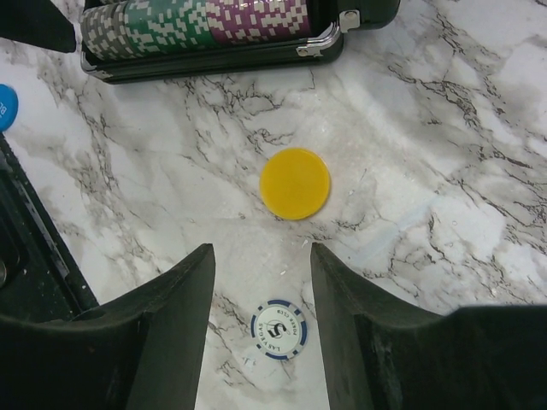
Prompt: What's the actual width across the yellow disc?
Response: 1.9 in.

